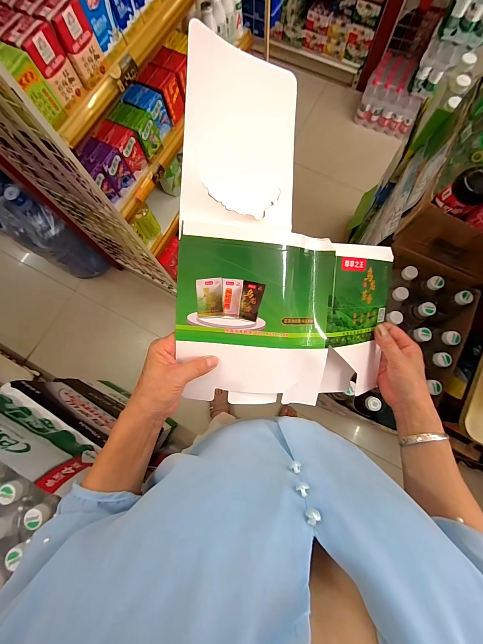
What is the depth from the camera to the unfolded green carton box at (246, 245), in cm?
33.7
